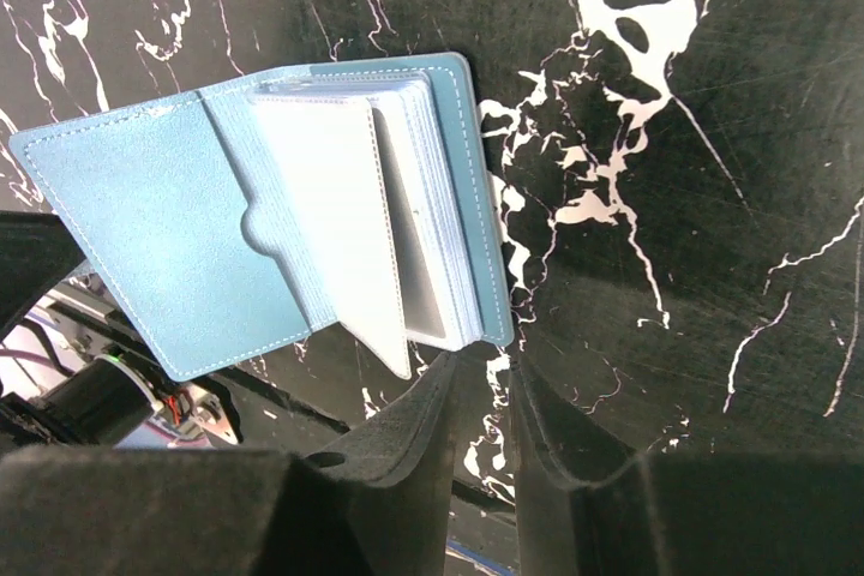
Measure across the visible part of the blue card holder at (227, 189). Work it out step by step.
Actual size ≈ 10.5 cm
Opposite edges: (234, 79), (284, 343)
Size in pixels = √((284 − 234)² + (343 − 79)²) = 269 px
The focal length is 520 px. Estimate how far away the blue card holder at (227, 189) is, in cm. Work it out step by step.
Depth = focal length × actual size / size in pixels = 520 × 10.5 / 269 = 20.3 cm
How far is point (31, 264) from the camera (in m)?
0.19
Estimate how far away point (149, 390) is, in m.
0.41
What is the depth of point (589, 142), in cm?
14.3
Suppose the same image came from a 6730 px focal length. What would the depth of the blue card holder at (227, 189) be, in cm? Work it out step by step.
Depth = focal length × actual size / size in pixels = 6730 × 10.5 / 269 = 262.7 cm
